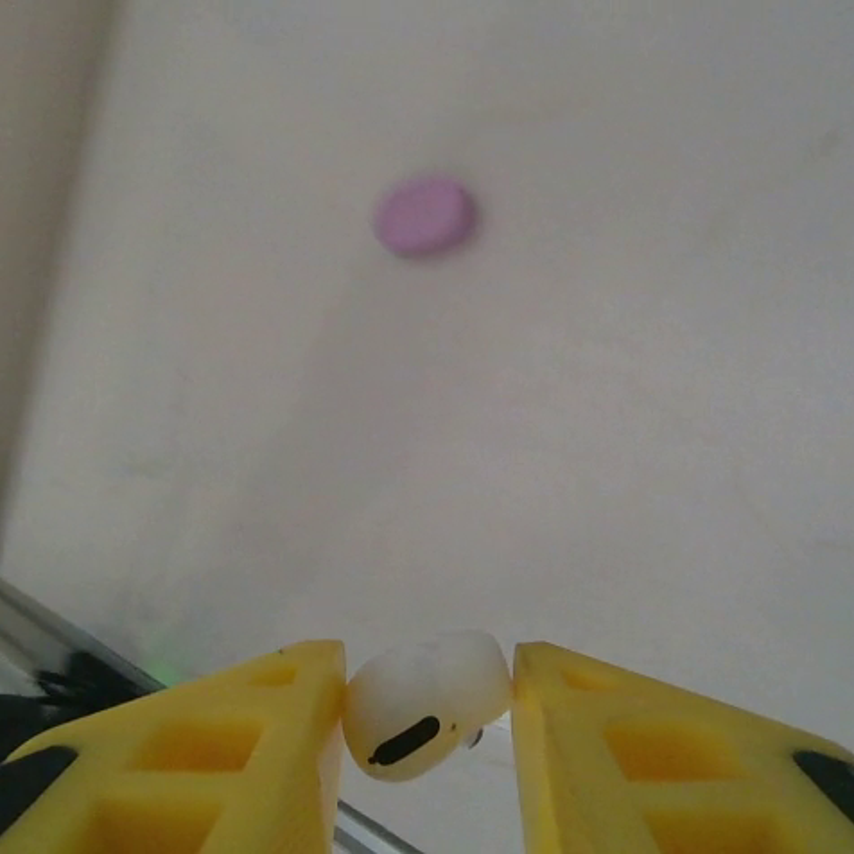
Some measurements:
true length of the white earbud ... 0.8 in
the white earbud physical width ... 0.5 in
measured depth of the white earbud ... 3.3 in
